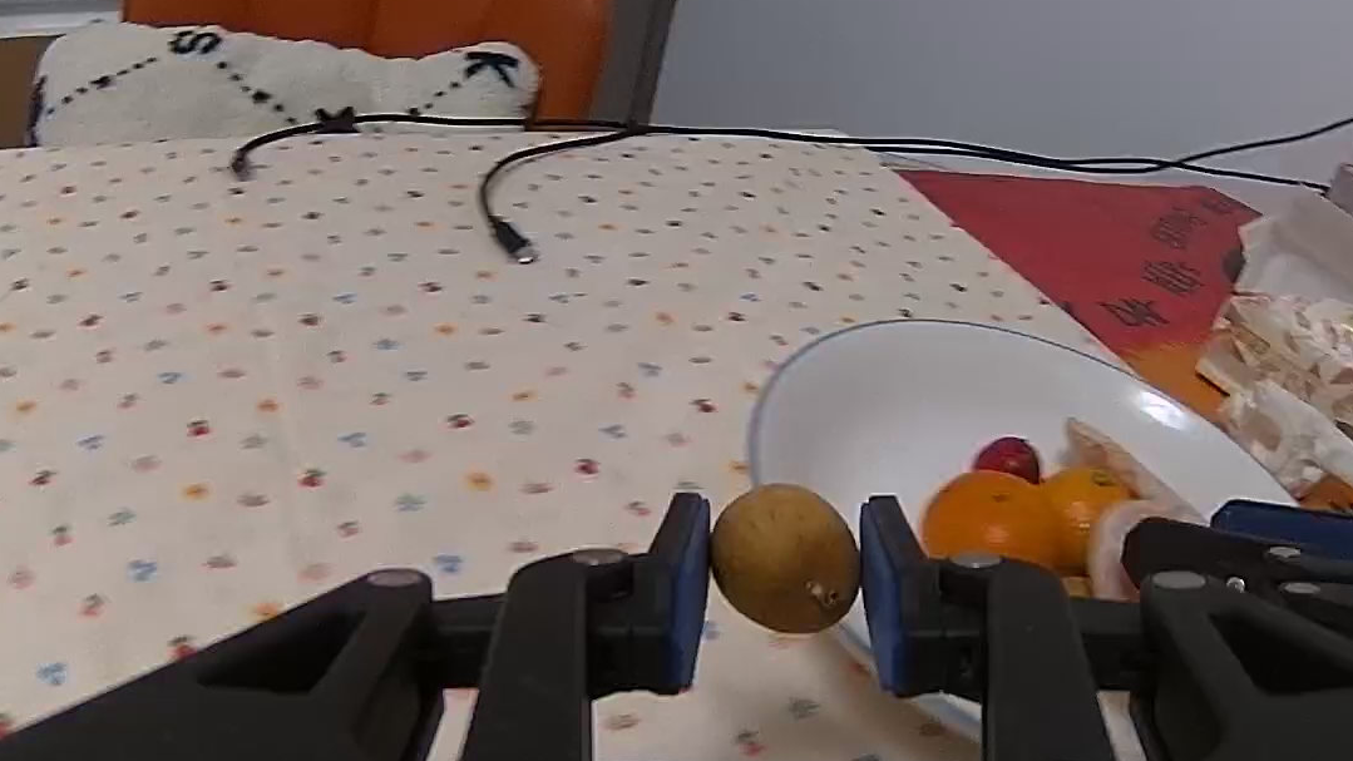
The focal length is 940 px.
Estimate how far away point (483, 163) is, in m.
0.468
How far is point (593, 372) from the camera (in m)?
0.332
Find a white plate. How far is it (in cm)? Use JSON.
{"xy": [875, 389], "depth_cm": 32.4}
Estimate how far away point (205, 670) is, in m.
0.070
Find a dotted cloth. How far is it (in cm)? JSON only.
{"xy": [173, 364], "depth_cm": 26.6}
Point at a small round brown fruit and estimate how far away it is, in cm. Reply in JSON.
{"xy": [784, 561], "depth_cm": 13.6}
